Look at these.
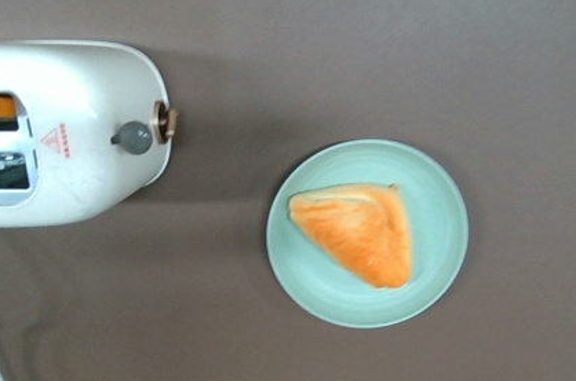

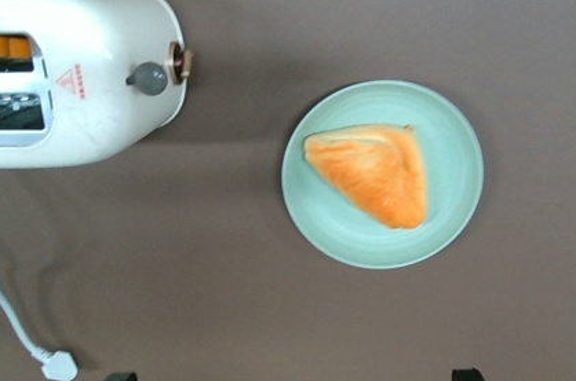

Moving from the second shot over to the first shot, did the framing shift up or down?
Up

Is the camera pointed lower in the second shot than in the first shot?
Yes

